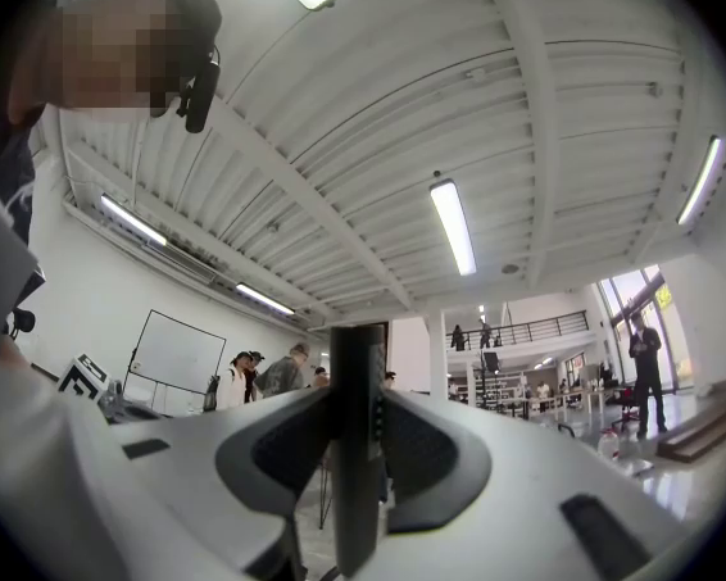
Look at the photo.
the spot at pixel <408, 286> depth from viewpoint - 3.06 m
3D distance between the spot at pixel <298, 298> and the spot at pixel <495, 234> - 3.18 m
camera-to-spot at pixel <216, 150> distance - 1.24 m
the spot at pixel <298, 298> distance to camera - 3.43 m
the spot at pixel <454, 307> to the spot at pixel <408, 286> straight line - 0.83 m
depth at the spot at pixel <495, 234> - 1.87 m
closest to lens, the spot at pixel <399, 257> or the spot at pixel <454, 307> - The spot at pixel <399, 257>
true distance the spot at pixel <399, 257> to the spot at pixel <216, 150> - 2.30 m
